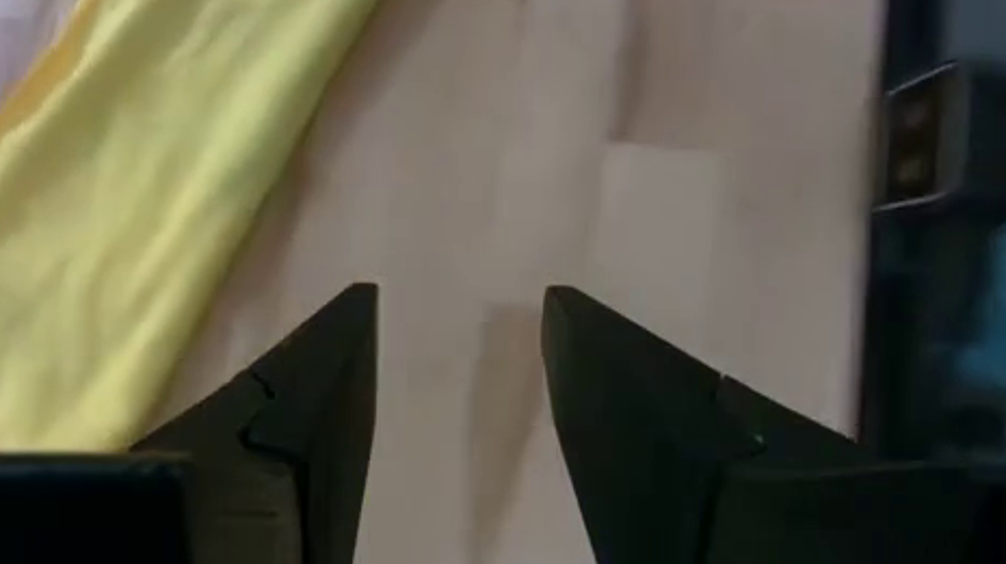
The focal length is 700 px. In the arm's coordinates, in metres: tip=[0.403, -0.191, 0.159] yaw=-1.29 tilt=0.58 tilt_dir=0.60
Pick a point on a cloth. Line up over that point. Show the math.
Cloth: pixel (27, 310)
Spot straight below the gripper: (528, 330)
Gap right in the image ≈ -0.223 m
Gap up in the image ≈ 0.010 m
Image right, in the arm's axes = (cos(yaw), sin(yaw)) = (cos(-1.29), sin(-1.29)) = (0.277, -0.961)
Image up, in the arm's axes = (-sin(yaw), cos(yaw)) = (0.961, 0.277)
Move = gap right * image right + gap up * image up = -0.223 * (0.277, -0.961) + 0.010 * (0.961, 0.277) = (-0.052, 0.217) m
Goal = tip + move = (0.403, -0.191) + (-0.052, 0.217) = (0.351, 0.026) m
Distance to move = sqrt((-0.052)^2 + 0.217^2) = 0.223 m
Lined up before the move (within 0.02 m)? 0.223 >= 0.02, so no
